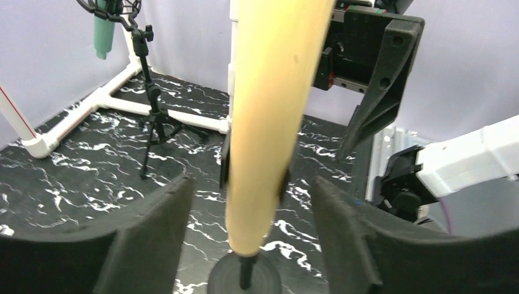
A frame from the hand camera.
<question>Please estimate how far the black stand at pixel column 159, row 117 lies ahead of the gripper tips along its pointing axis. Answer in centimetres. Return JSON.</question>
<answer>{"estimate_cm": 30.3}</answer>
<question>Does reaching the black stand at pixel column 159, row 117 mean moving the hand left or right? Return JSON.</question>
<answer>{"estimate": "left"}</answer>
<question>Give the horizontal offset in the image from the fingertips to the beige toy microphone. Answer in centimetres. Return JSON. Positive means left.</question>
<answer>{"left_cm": -1.2}</answer>
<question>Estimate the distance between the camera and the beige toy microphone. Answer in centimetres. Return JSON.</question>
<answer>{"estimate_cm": 8.7}</answer>
